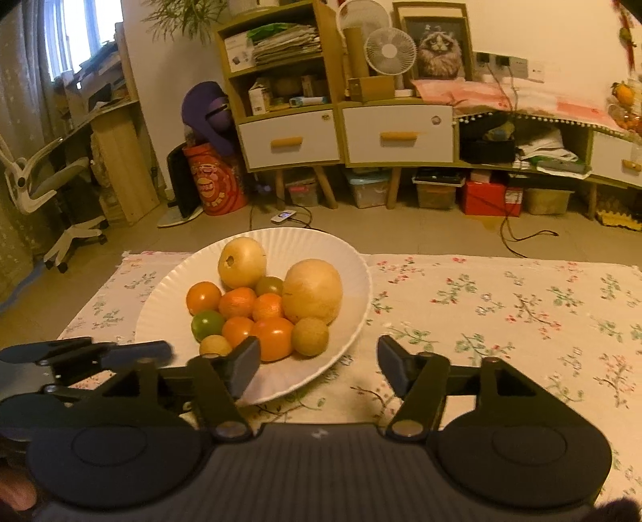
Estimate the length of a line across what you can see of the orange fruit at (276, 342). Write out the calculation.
Actual size ≈ 3.1 cm
Opposite edges: (267, 318), (283, 358)
Size in pixels = sqrt((283 - 267)^2 + (358 - 318)^2) = 43 px
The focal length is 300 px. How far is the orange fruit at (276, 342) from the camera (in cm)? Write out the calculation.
Distance from the camera = focal length * actual size / size in pixels = 300 * 3.1 / 43 = 21.6 cm
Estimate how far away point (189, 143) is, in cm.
117.9
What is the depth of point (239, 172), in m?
1.27
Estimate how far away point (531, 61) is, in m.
0.73
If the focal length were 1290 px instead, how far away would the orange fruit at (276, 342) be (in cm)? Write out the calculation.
Distance from the camera = focal length * actual size / size in pixels = 1290 * 3.1 / 43 = 93.0 cm
